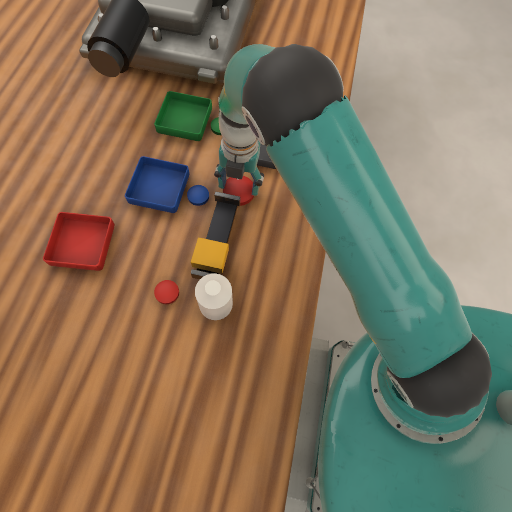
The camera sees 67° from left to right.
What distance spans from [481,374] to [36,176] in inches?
35.73

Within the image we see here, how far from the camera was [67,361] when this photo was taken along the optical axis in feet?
2.31

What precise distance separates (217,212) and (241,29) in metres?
0.52

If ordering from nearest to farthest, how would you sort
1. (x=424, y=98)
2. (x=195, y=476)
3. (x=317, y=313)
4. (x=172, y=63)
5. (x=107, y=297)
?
(x=195, y=476) → (x=107, y=297) → (x=172, y=63) → (x=317, y=313) → (x=424, y=98)

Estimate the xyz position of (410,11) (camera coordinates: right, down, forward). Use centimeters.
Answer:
(92.3, -146.1, 228.6)

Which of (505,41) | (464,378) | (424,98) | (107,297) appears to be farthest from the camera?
(505,41)

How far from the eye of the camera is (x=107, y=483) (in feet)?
2.08

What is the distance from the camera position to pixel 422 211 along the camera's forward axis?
1.75 metres

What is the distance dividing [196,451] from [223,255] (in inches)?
13.71

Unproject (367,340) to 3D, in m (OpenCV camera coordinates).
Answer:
(0.184, 0.139, 0.631)

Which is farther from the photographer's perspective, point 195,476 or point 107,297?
point 107,297

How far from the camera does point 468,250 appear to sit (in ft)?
5.52

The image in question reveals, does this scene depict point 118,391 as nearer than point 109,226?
Yes

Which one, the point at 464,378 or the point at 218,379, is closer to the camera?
the point at 464,378

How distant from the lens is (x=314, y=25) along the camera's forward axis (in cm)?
108.6

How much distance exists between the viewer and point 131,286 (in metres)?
0.77

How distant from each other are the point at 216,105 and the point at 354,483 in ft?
2.78

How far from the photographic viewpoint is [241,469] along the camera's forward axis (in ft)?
2.13

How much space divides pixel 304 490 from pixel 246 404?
2.213ft

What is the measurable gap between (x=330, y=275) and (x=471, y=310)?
95.3 cm

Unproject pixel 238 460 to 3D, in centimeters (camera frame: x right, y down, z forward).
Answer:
(-3.0, 35.0, 65.5)

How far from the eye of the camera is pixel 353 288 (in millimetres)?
385

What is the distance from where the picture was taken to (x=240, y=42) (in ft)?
3.26
